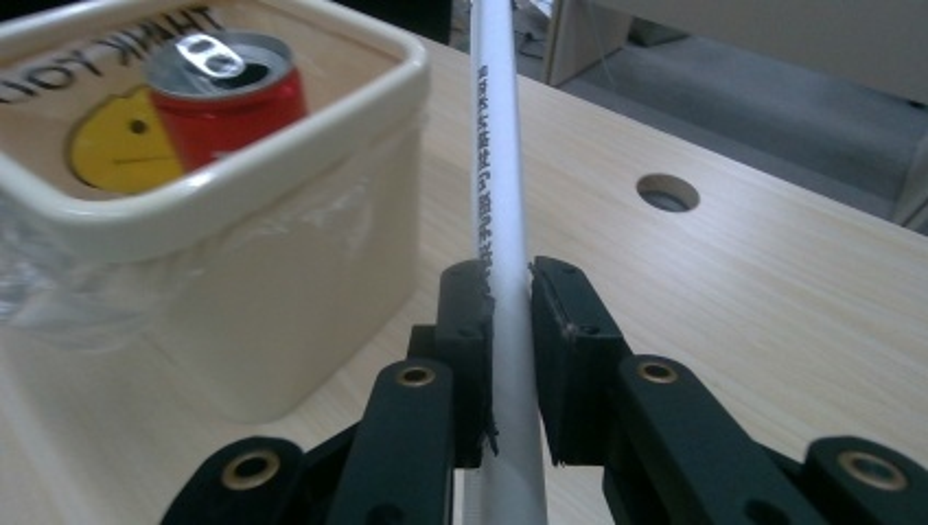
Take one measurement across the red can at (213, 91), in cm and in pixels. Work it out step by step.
Real span ≈ 5.3 cm
Opposite edges: (161, 117), (289, 56)
Span in pixels = √((289 - 161)² + (117 - 56)²) = 142 px
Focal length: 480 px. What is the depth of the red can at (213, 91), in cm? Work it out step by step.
Distance from the camera = focal length · real span / span in pixels = 480 · 5.3 / 142 = 17.9 cm
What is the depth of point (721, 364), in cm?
27.4
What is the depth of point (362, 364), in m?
0.27
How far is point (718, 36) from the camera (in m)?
1.37
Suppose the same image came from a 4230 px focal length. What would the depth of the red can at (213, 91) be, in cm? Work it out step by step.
Distance from the camera = focal length · real span / span in pixels = 4230 · 5.3 / 142 = 157.9 cm
